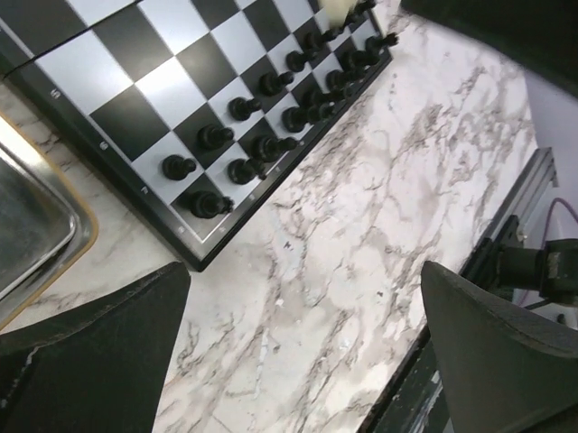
Tell me which of the surface at (96, 271) and the surface at (238, 137) sits nearer to the lens.
The surface at (96, 271)
What depth would a depth sensor at the camera report for the surface at (18, 31)?
195 mm
Quick sanity check: the surface at (98, 356) more than 40 mm out from the camera? (yes/no)
Yes
Need depth of the surface at (183, 360) from the camera.
267 mm
Which sits closer to the camera, the surface at (145, 336) or the surface at (452, 254), in this frame?
The surface at (145, 336)
